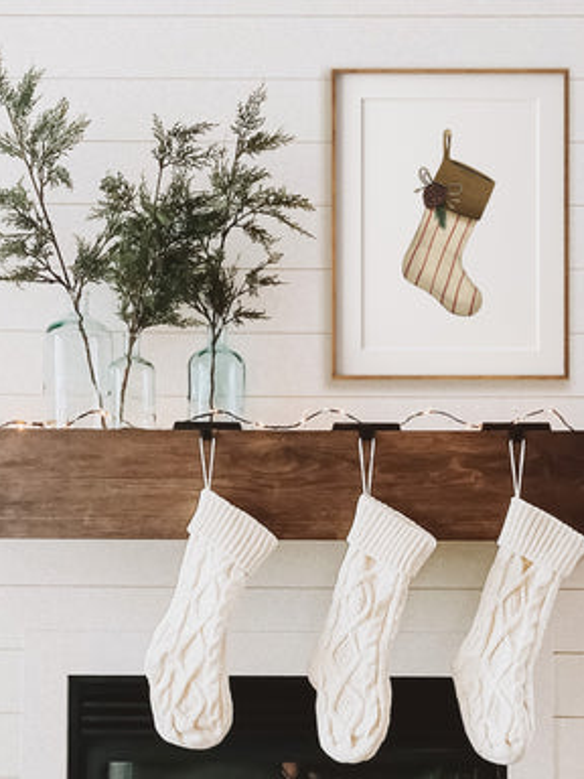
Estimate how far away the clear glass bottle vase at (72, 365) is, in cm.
218.6
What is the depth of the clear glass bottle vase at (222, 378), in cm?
218.0
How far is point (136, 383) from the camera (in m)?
2.17
